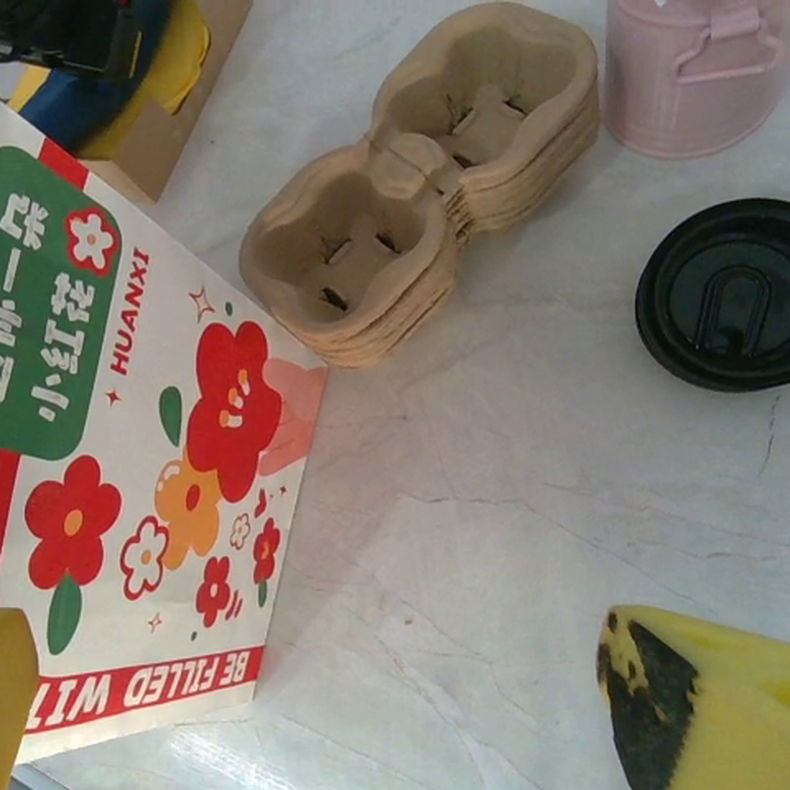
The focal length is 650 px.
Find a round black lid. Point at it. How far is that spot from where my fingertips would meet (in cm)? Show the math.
Where the fingertips would meet: pixel (315, 641), depth: about 9.3 cm
Round black lid: pixel (739, 295), depth: about 31.5 cm
Ahead = object depth - fingertip depth = 31.5 - 9.3 = 22.2 cm
Right of the fingertips: about 21.3 cm
Down from the fingertips: about -8.5 cm
Distance = sqrt(ahead^2 + right^2 + down^2) = sqrt(22.2^2 + 21.3^2 + (-8.5)^2) = 31.9 cm
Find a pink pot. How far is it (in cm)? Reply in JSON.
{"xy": [692, 66], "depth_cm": 31.3}
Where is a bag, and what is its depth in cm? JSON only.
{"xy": [35, 428], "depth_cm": 21.1}
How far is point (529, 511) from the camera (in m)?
0.35
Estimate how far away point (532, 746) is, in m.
0.32
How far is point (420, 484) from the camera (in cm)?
37.7
